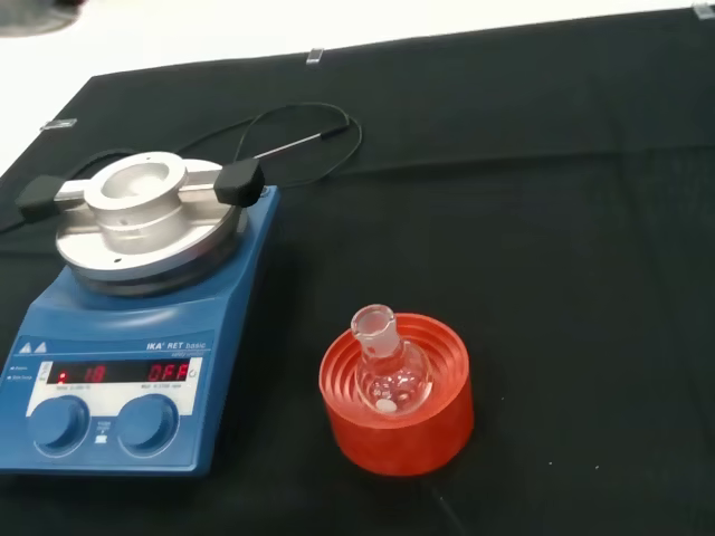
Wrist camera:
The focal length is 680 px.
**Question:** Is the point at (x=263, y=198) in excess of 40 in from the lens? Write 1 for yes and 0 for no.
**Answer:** 0

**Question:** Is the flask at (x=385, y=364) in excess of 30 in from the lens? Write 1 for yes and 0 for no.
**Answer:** 0

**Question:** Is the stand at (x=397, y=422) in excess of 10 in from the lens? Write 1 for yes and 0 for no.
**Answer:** 1

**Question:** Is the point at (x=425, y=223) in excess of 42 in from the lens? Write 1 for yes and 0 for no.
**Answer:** 0

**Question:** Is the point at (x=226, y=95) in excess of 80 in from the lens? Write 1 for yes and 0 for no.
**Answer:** 0

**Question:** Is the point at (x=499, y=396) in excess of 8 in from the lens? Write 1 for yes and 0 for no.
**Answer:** 1

